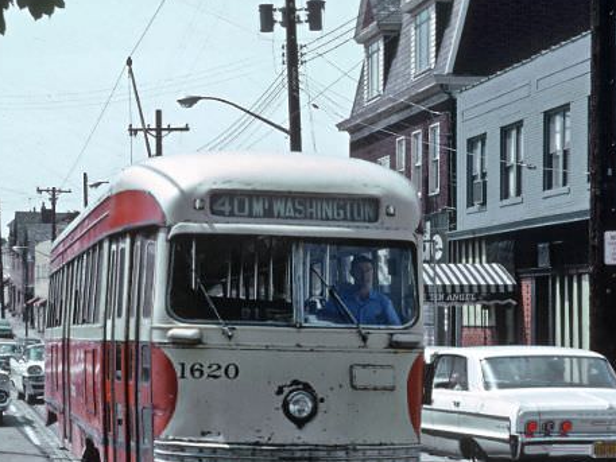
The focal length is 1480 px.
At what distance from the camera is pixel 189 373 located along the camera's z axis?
36.5 ft

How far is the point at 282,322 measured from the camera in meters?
11.3

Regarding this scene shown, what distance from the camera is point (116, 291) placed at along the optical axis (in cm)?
1303

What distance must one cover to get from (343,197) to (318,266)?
595 mm

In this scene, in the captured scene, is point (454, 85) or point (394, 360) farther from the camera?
point (454, 85)

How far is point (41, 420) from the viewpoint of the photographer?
29.3 m

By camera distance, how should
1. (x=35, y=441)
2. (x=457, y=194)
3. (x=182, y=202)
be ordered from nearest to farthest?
(x=182, y=202) < (x=35, y=441) < (x=457, y=194)

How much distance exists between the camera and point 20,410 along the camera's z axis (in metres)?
33.3

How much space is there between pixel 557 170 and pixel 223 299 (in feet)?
69.0

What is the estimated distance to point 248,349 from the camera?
11188 millimetres

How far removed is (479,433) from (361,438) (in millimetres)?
4332

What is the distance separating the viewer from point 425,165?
4018 centimetres

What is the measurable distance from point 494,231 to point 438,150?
184 inches

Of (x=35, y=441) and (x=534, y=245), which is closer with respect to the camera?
(x=35, y=441)

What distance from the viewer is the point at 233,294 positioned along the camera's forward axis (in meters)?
11.4

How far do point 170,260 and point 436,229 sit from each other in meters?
28.1

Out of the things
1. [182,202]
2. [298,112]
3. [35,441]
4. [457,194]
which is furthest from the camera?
[457,194]

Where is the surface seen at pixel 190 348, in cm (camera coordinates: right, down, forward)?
(-88, 88, 1113)

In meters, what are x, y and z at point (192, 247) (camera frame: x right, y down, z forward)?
(-0.89, 0.12, 11.34)

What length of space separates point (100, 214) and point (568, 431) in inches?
199

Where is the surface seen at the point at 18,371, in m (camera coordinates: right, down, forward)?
(-8.38, 4.05, 42.62)

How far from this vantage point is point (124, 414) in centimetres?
1234

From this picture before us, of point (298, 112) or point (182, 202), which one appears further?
point (298, 112)
